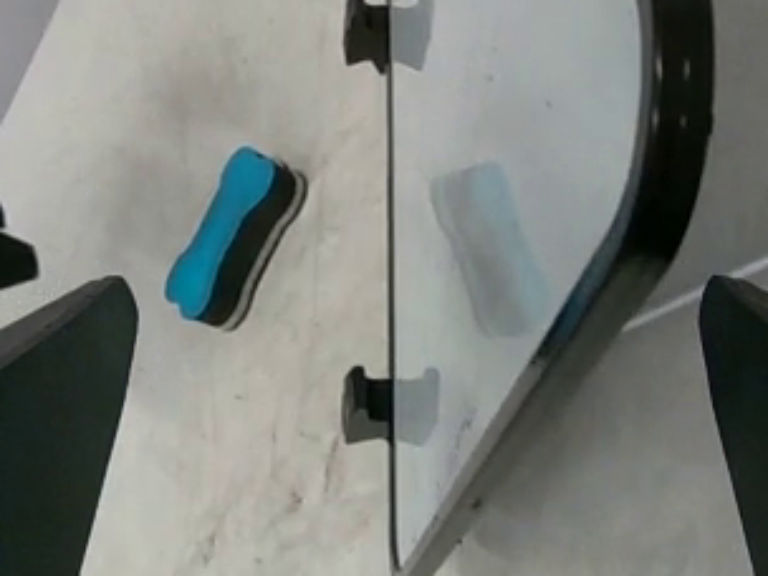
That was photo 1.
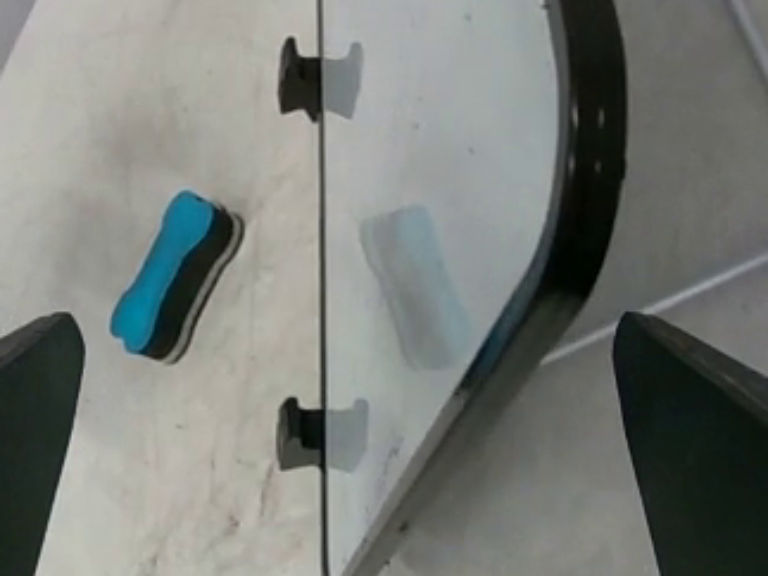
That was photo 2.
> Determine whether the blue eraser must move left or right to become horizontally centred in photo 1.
right
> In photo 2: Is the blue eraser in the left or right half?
left
